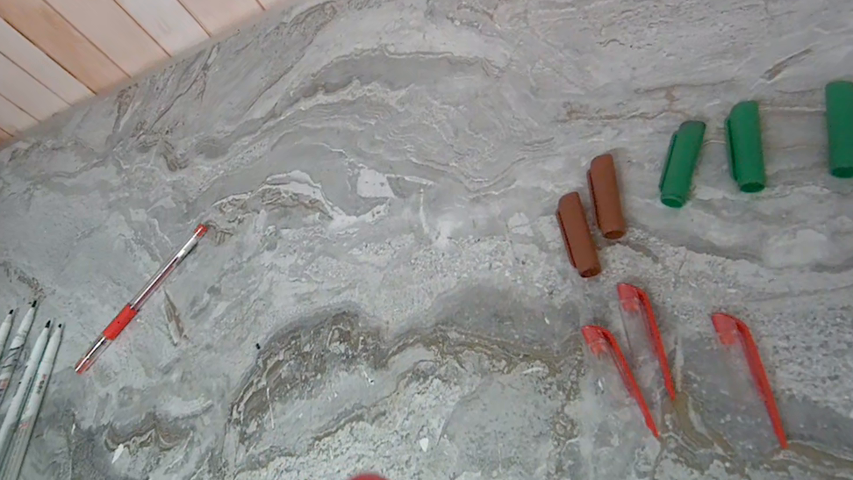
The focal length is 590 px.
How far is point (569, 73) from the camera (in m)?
0.36
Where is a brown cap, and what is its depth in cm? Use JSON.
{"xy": [603, 173], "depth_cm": 30.6}
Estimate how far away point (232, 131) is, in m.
0.52
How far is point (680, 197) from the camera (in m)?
0.28
